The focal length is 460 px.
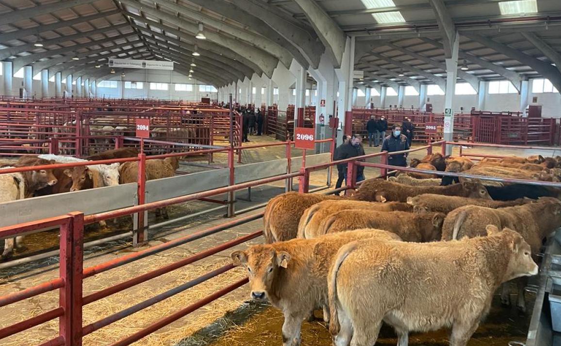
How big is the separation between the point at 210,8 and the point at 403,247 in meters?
15.6

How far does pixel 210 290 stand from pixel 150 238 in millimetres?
2363

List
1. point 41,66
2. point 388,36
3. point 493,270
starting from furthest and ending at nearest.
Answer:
point 41,66, point 388,36, point 493,270

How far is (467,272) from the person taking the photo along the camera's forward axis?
3395 mm

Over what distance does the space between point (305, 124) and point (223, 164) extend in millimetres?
12920

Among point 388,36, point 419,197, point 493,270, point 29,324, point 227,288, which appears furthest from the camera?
point 388,36

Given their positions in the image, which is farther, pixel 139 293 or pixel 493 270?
pixel 139 293

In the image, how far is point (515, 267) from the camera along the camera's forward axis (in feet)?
12.0

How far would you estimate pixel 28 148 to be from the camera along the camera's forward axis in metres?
13.3

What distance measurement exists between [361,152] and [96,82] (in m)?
60.2

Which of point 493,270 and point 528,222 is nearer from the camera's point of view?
point 493,270

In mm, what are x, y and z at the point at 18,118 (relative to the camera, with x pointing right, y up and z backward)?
(-9303, 1929, -16393)

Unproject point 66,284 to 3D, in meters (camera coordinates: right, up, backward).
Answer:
(-1.34, -0.70, -2.90)

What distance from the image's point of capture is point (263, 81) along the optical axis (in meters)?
35.6

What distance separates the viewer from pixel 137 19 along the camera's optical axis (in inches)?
1097

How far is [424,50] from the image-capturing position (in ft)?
82.9

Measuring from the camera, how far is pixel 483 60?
1054 inches

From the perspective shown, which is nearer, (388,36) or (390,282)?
(390,282)

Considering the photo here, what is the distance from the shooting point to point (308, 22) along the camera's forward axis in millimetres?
16586

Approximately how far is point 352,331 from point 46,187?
5.65m

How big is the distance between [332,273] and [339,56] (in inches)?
592

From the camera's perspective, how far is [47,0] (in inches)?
865

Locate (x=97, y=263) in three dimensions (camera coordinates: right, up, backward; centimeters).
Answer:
(-234, -116, -594)
